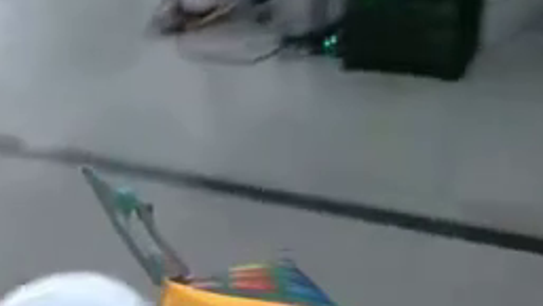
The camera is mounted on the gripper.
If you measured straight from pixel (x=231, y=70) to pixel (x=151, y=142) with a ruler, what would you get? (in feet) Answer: 2.0 feet.
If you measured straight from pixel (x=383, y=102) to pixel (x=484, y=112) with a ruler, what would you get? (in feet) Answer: 1.1 feet.
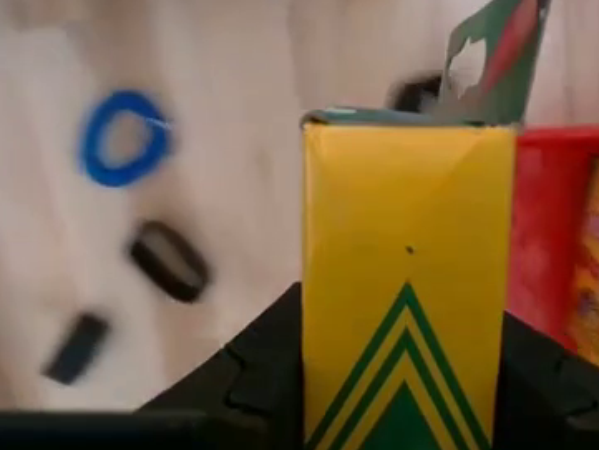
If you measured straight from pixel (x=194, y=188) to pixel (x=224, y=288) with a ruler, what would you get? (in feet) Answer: 0.2 feet.
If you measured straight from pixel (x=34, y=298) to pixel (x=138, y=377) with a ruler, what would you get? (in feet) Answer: 0.3 feet.
